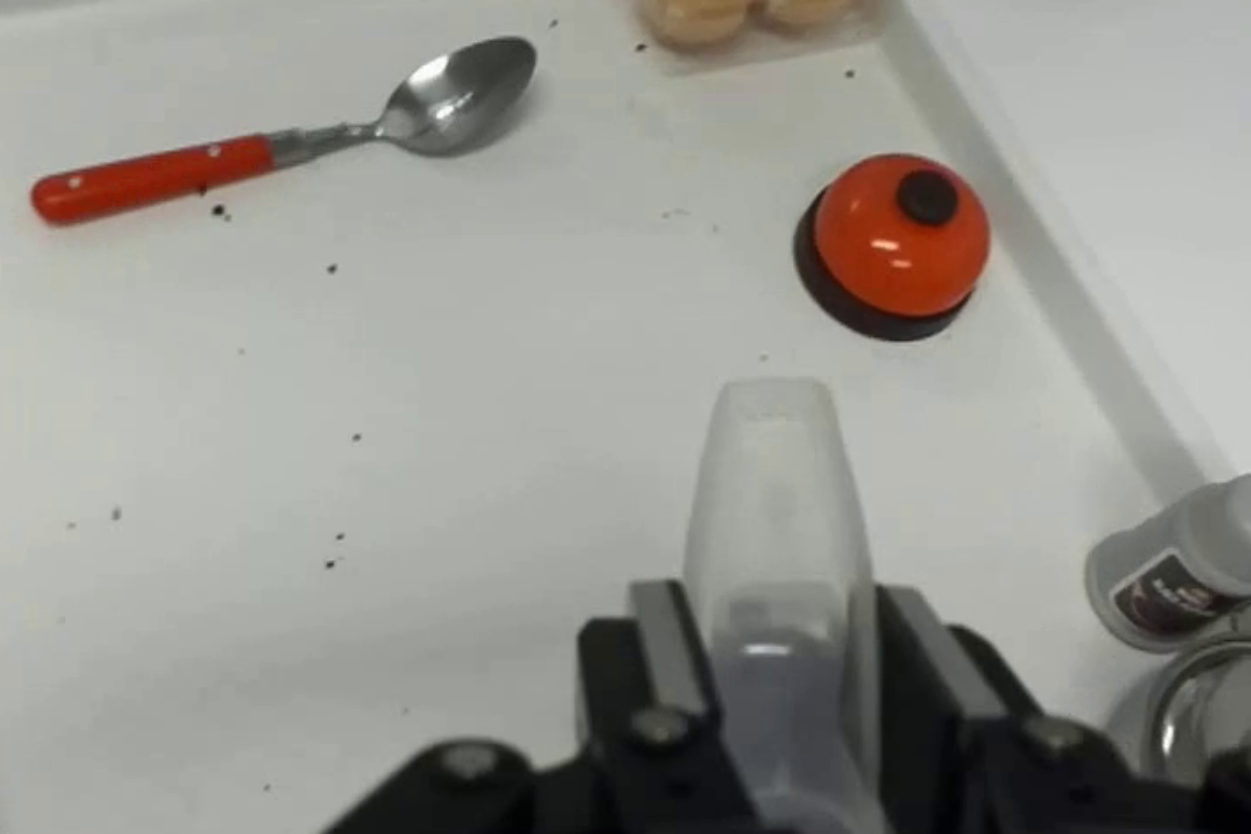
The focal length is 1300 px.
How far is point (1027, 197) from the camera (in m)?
0.506
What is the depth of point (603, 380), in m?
0.467
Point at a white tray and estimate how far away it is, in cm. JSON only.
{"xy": [253, 493], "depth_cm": 43.4}
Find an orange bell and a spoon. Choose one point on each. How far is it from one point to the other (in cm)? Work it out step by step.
Orange bell: pixel (889, 246), depth ~ 46.3 cm
Spoon: pixel (456, 92), depth ~ 48.1 cm
Difference in the image plane ~ 16.7 cm
Depth difference = 48.1 - 46.3 = 1.8 cm
Total distance = sqrt(difference in the image plane**2 + depth difference**2) = sqrt(16.7**2 + 1.8**2) = 16.8 cm
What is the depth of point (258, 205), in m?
0.477
